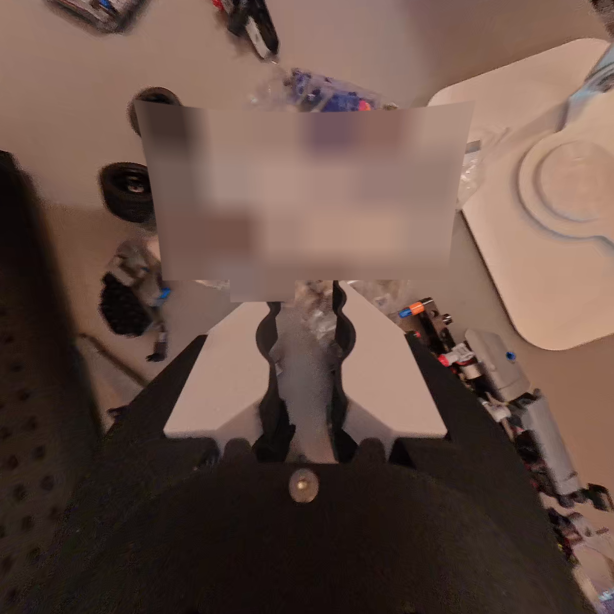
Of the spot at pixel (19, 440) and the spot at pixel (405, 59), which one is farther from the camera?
The spot at pixel (405, 59)
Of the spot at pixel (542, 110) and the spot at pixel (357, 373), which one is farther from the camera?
The spot at pixel (542, 110)
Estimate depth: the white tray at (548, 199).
193 millimetres
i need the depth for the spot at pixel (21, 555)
179 millimetres
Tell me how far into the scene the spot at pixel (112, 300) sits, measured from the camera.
200 millimetres
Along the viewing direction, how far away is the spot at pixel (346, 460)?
190 millimetres
